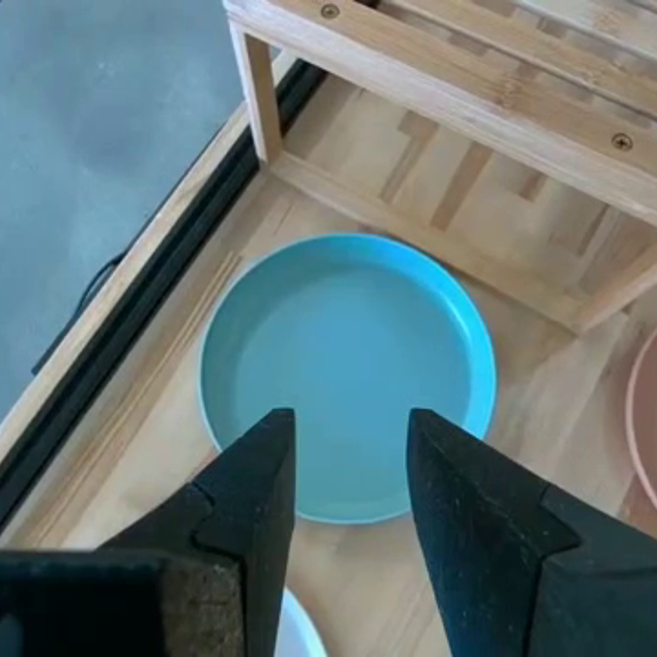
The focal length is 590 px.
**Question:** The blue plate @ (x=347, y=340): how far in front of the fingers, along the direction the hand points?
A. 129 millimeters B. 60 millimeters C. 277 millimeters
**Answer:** C

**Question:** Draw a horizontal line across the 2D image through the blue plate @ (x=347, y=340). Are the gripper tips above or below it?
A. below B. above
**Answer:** A

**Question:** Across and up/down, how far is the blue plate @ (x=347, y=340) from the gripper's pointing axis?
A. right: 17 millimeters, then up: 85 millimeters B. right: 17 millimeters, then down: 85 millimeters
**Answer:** B

